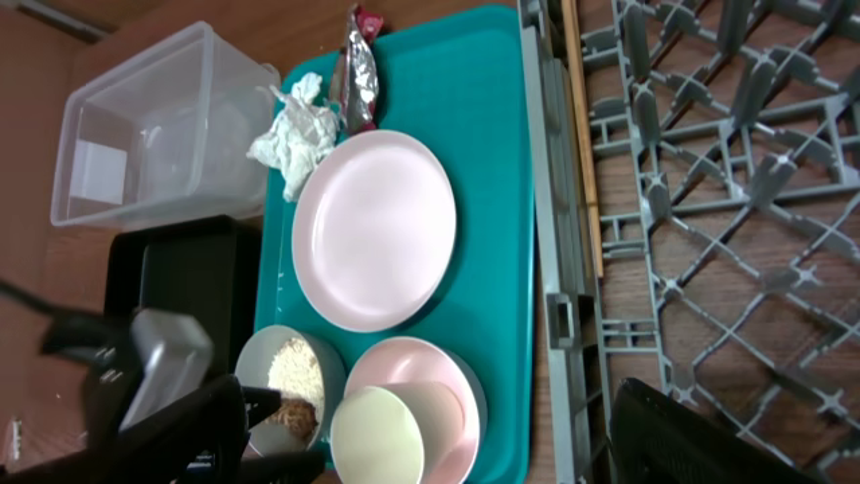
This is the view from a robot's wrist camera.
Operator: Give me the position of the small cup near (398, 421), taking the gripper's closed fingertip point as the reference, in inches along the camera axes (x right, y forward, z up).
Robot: (-0.7, 7.2, -3.2)
